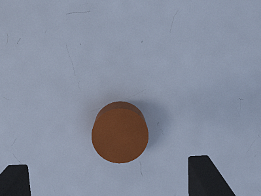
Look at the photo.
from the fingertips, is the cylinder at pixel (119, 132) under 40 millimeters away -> No
